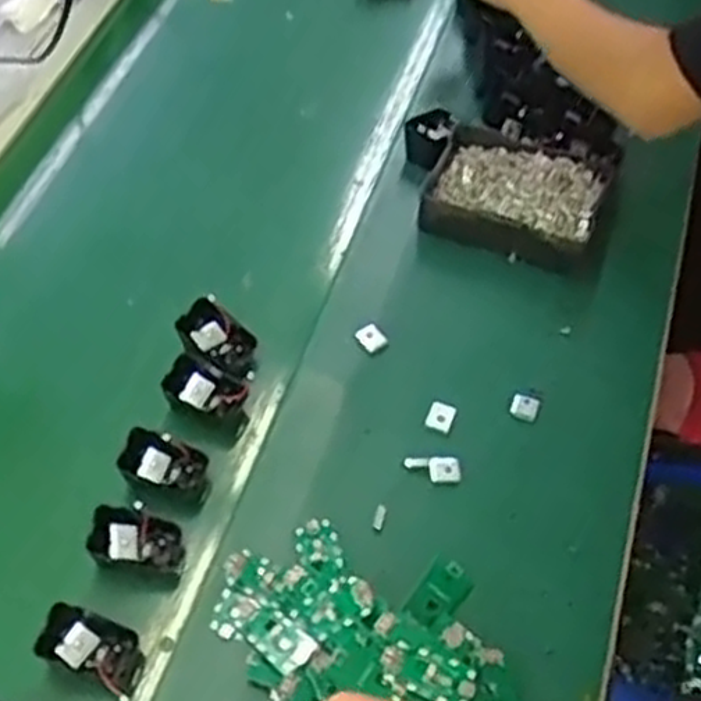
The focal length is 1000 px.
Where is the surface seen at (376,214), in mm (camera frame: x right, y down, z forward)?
(25, -136, 1010)

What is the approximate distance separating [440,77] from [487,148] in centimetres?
18.0

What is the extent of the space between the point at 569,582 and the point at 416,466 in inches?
5.83

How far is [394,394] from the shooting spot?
874 millimetres

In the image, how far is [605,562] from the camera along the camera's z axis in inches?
31.14

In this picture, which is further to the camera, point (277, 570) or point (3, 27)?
point (3, 27)

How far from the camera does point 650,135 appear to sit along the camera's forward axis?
0.970m

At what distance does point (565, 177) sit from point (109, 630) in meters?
0.598

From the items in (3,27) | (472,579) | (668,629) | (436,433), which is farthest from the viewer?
(3,27)

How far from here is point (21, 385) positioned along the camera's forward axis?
0.983 meters

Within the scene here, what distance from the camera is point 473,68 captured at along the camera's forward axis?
114.6 cm

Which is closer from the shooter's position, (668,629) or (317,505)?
(317,505)

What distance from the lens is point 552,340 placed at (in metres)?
0.911

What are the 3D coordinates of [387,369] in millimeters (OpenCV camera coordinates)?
(32, 17, 887)

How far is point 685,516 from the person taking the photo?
107.7 centimetres

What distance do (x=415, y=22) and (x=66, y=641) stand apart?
0.831m

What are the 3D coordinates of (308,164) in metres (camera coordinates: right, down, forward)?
(-0.051, -0.221, 1.197)

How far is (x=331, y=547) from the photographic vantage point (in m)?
0.766

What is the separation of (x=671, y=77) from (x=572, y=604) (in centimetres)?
46.0

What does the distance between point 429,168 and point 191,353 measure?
321 mm

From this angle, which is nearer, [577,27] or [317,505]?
[317,505]

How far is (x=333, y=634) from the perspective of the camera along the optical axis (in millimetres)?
714

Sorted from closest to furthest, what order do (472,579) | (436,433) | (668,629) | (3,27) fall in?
1. (472,579)
2. (436,433)
3. (668,629)
4. (3,27)
